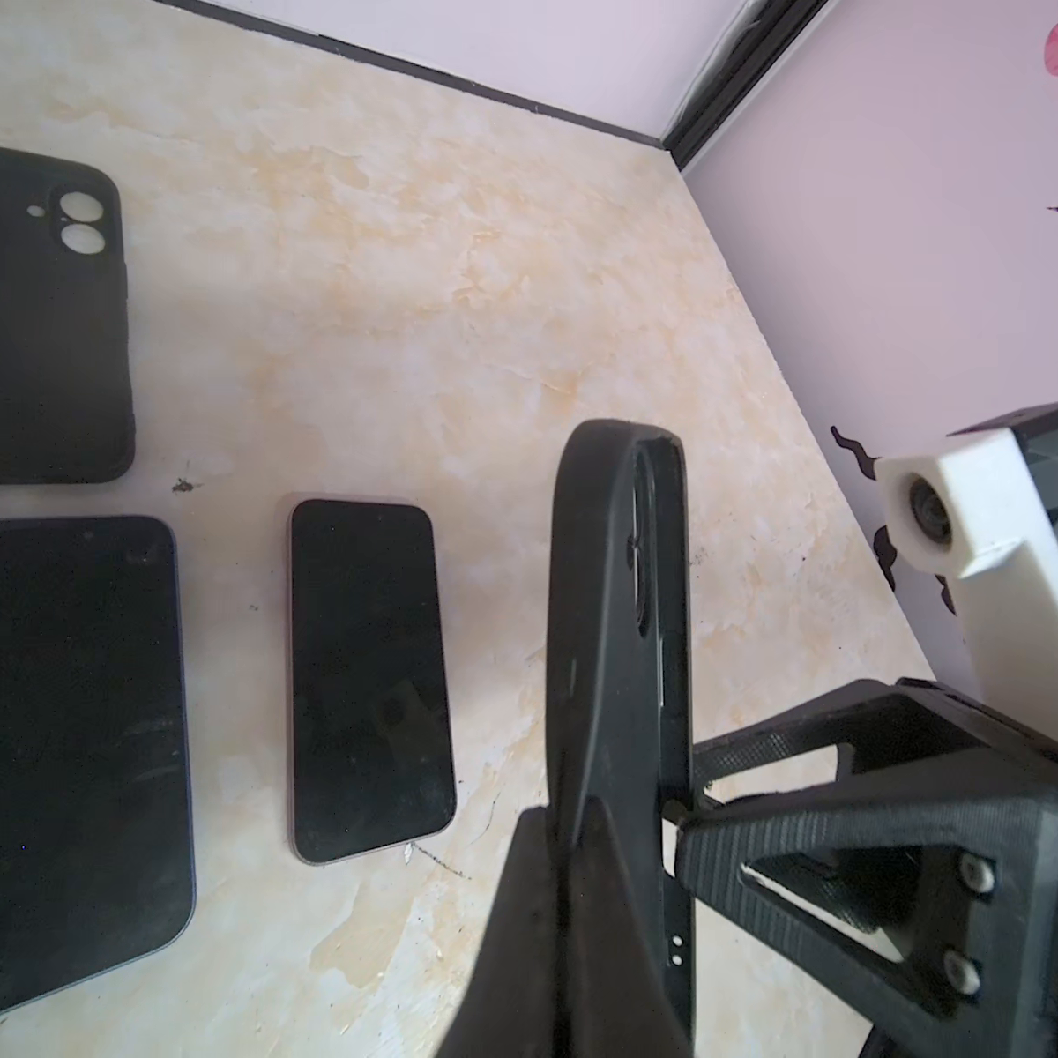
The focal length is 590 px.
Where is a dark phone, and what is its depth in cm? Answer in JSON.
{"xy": [373, 729], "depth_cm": 26.2}
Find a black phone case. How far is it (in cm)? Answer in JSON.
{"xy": [3, 391], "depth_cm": 23.4}
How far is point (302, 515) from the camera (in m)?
0.28
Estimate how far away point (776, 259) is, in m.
0.69
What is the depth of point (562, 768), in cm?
8.0
